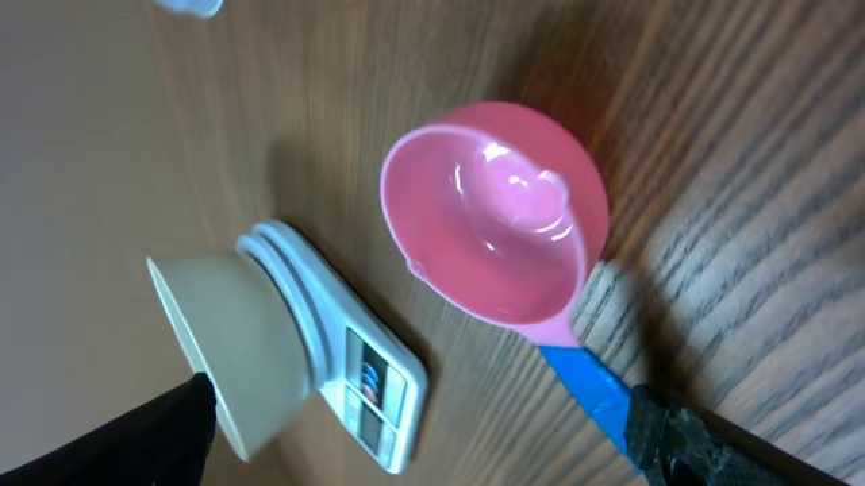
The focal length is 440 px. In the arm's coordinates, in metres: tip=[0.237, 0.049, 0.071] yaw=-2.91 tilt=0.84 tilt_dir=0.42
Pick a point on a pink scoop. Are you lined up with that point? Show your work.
Pink scoop: at (493, 197)
Where the gripper would land if it went straight down: (583, 284)
Gap right in the image ≈ -0.044 m
Gap up in the image ≈ 0.009 m
Image right, in the arm's axes = (cos(yaw), sin(yaw)) = (cos(-2.91), sin(-2.91)) = (-0.973, -0.230)
Image up, in the arm's axes = (-sin(yaw), cos(yaw)) = (0.230, -0.973)
Move = gap right · image right + gap up · image up = -0.044 · (-0.973, -0.230) + 0.009 · (0.230, -0.973) = (0.045, 0.001) m
Goal = tip + move = (0.237, 0.049) + (0.045, 0.001) = (0.282, 0.050) m
Length of the move = √(0.045² + 0.001²) = 0.045 m
Lined up (within 0.02 m)? 0.045 ≥ 0.02, so no
